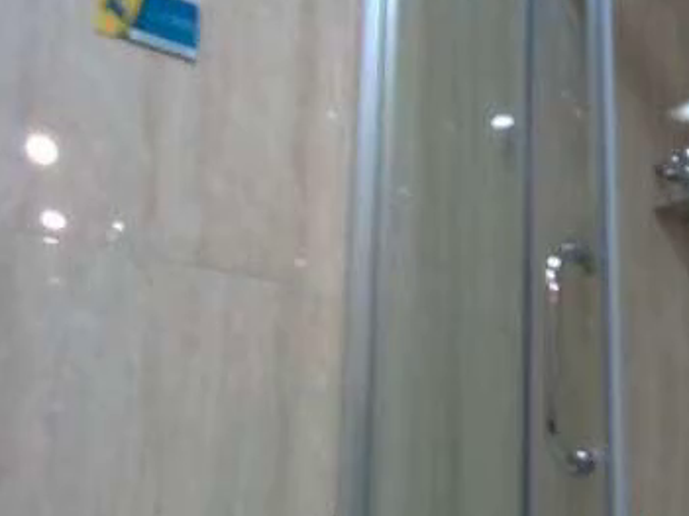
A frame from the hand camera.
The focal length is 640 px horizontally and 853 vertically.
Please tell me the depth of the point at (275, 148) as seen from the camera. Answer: Maybe 950 millimetres.
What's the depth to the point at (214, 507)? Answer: The camera is 846 millimetres from the point at (214, 507).
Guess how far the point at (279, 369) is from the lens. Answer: Close to 903 millimetres.
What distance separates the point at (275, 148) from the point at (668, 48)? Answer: It's about 916 millimetres.
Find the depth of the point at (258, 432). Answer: 879 millimetres or so.
